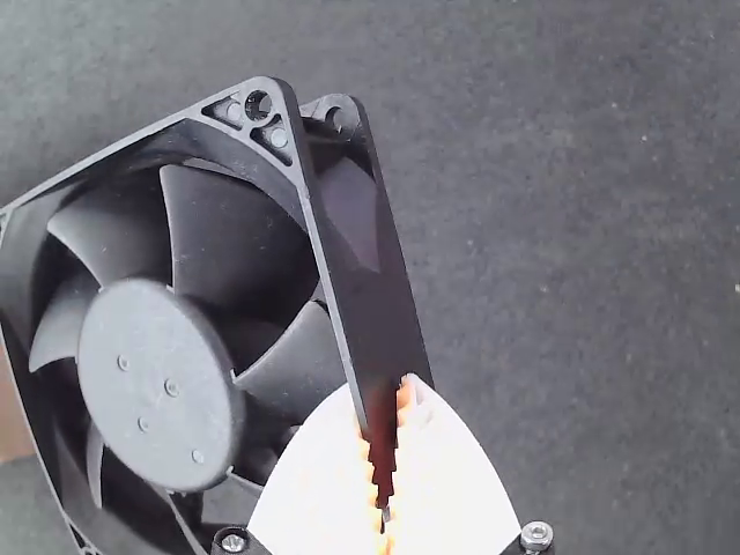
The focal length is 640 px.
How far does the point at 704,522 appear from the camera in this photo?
243 millimetres

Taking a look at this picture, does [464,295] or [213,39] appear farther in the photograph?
[213,39]

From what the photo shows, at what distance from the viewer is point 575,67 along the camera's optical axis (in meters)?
0.257

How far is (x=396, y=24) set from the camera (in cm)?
27.7

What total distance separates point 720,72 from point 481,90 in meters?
0.119

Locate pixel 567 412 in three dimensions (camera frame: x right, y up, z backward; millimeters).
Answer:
(81, -52, -261)

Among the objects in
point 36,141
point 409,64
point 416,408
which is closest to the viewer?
point 416,408

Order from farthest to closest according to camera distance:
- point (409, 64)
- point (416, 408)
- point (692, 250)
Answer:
point (409, 64)
point (692, 250)
point (416, 408)

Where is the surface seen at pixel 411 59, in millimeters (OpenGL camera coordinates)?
(15, 106, -275)

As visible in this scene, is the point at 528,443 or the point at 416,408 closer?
the point at 416,408

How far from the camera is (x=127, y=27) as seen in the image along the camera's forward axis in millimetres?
316

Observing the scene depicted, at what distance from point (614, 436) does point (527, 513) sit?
0.172 feet

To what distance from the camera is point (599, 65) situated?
10.00 inches

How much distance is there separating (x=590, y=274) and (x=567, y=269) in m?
0.010

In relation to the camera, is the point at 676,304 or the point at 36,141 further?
the point at 36,141

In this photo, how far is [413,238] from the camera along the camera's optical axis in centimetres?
27.7

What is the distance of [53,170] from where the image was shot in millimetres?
329

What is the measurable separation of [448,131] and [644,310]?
116mm

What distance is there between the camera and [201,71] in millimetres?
302

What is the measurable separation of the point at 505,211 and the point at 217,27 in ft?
0.582

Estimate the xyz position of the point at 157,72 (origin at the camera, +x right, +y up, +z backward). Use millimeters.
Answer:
(-120, 119, -309)

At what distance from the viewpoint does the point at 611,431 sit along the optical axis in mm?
256

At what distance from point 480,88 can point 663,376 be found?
15.1cm
